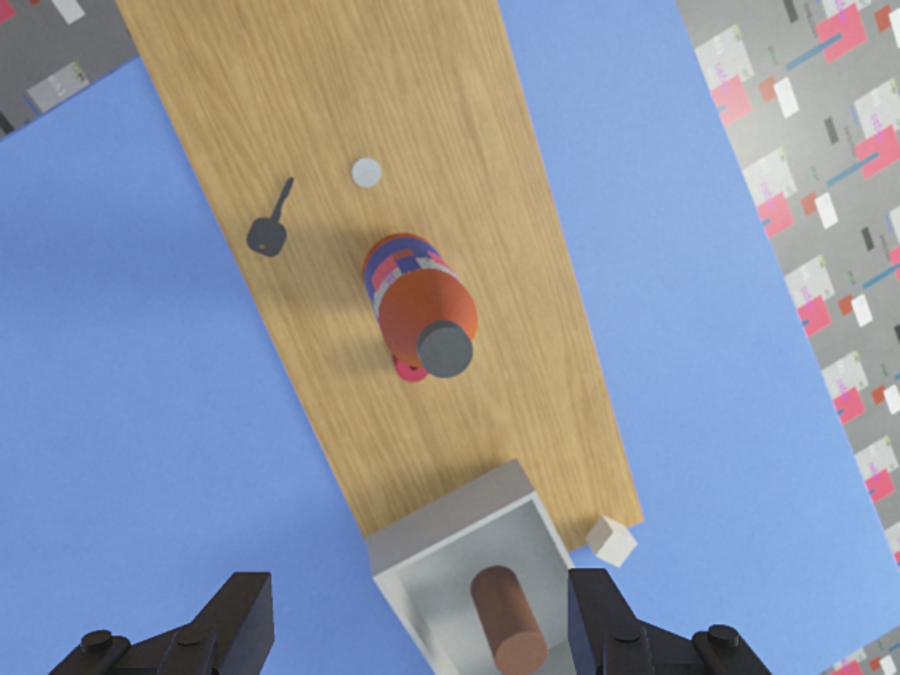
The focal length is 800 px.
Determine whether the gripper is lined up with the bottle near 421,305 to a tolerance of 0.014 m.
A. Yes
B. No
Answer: B
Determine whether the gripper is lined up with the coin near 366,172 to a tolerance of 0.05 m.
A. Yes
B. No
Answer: B
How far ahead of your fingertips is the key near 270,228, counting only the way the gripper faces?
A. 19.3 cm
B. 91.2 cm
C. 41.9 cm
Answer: C
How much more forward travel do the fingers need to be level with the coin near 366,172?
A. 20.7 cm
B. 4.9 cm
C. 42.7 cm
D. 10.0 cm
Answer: C
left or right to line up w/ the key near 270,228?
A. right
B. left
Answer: B
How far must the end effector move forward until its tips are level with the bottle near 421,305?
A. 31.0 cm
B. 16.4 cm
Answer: A
